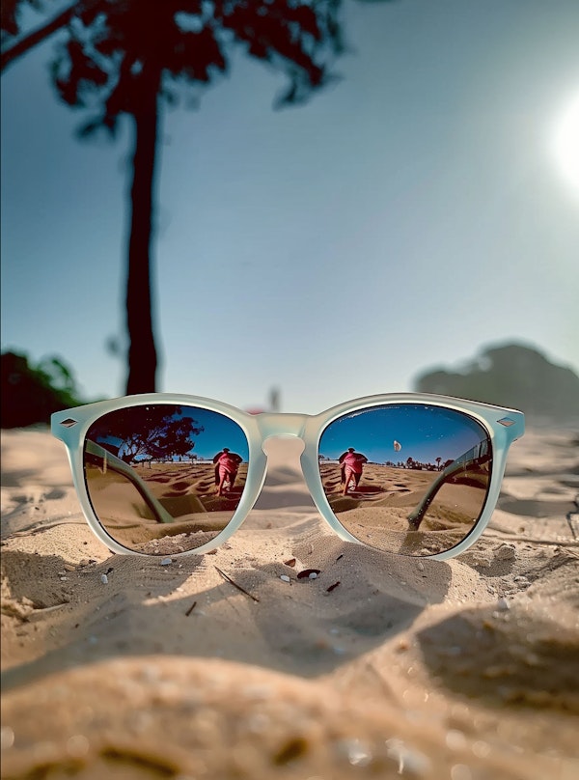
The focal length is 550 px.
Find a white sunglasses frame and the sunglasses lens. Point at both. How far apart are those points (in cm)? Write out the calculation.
White sunglasses frame: at (289, 428), depth ≈ 17.3 cm
Sunglasses lens: at (407, 477), depth ≈ 16.5 cm
Difference across the image ≈ 3.8 cm
Depth difference = 17.3 - 16.5 = 0.8 cm
Distance = sqrt(difference across the image^2 + depth difference^2) = sqrt(3.8^2 + 0.8^2) = 3.9 cm
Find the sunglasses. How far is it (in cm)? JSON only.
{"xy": [344, 470], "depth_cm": 17.0}
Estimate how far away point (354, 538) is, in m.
0.164
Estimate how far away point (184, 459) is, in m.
0.168
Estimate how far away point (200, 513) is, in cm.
16.6
